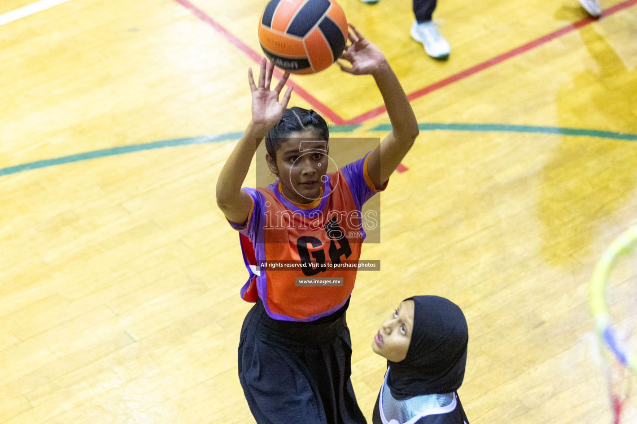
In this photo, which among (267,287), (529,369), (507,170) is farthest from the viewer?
(507,170)

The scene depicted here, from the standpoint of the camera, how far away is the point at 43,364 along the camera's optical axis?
22.6ft

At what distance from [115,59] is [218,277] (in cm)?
345

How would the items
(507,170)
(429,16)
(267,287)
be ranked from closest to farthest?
(267,287) < (507,170) < (429,16)

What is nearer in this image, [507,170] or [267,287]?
[267,287]

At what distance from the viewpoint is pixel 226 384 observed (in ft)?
22.1

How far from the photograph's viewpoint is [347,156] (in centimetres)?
886

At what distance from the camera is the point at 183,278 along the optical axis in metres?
7.70

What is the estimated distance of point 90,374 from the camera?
22.3 ft

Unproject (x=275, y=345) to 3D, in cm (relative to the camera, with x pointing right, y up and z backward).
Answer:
(-15, -45, -489)

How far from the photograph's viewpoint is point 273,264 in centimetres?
464

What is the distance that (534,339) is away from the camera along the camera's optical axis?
279 inches

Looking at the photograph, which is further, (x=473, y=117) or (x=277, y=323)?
(x=473, y=117)

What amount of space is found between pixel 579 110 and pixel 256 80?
2.41 meters

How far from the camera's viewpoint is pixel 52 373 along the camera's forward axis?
681 centimetres

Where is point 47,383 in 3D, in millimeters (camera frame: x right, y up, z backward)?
(-1258, -797, -6726)

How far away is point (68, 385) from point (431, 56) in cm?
495

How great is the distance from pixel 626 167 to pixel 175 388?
141 inches

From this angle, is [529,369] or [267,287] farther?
[529,369]

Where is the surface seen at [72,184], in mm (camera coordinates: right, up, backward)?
(-1482, 166, -8734)

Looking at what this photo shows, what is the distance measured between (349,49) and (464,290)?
326cm

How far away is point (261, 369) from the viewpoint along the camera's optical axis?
16.0 ft

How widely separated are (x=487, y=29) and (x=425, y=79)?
3.87ft
